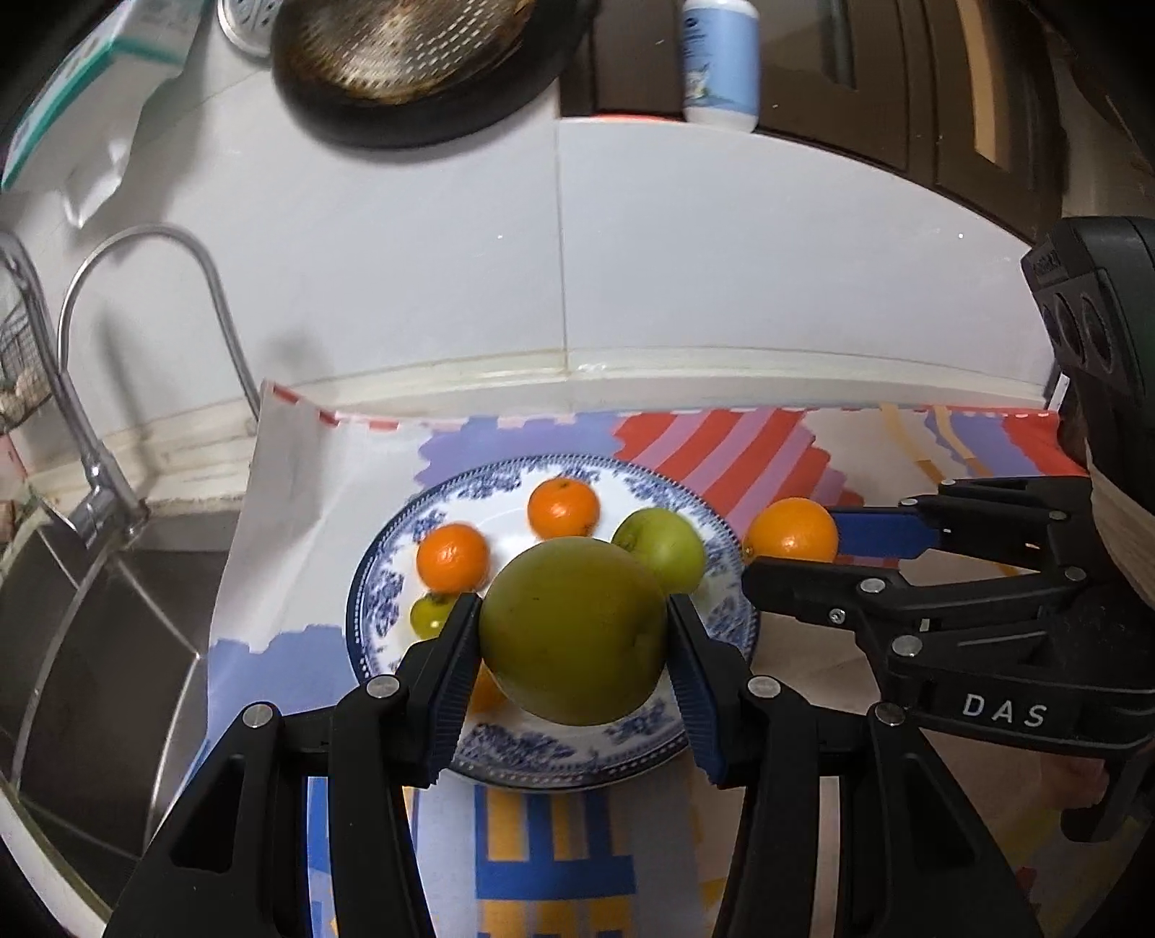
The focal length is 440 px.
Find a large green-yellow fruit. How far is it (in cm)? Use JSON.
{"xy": [571, 626], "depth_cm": 8.9}
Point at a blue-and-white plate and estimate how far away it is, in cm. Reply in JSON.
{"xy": [507, 747], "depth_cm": 15.9}
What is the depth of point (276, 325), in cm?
29.6
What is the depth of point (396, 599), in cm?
22.1
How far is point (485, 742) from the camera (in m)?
0.161
